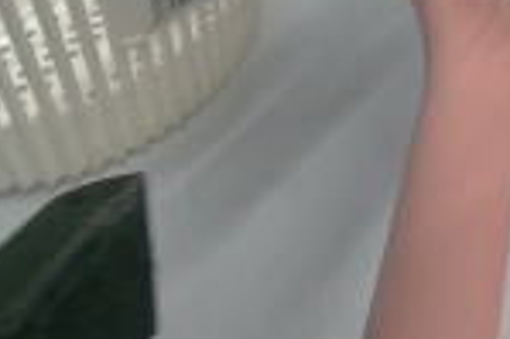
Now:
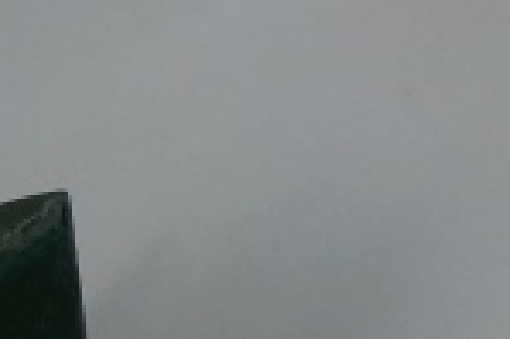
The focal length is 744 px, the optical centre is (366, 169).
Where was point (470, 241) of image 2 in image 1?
out of view
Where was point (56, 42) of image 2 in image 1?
out of view
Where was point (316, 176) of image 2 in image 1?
out of view
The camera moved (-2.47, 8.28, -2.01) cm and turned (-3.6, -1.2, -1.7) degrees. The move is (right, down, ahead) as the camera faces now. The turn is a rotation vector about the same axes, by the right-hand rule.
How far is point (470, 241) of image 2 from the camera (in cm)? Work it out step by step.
Match in image 1: out of view, so can't triangulate
Depth by eye ≈ 16.7 cm
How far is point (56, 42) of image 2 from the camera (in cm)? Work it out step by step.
Match in image 1: out of view, so can't triangulate
Depth by eye ≈ 20.8 cm
